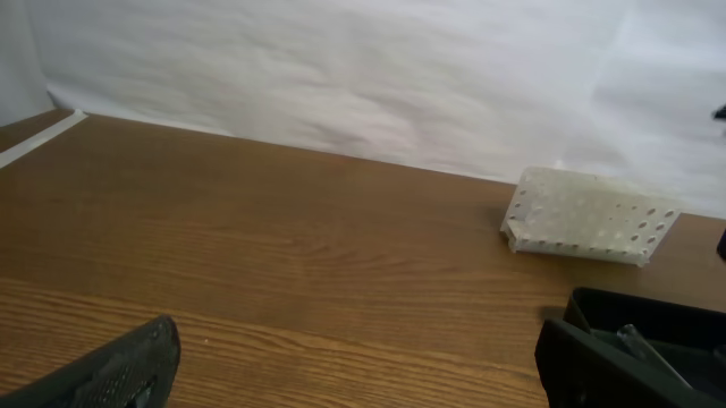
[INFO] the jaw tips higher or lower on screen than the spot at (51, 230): Lower.
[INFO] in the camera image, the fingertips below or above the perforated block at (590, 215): Below.
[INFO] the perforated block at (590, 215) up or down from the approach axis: Down.
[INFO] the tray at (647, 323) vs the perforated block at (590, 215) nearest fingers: The tray.
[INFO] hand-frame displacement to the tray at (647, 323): 10.2 inches right / 6.9 inches down / 7.8 inches forward.
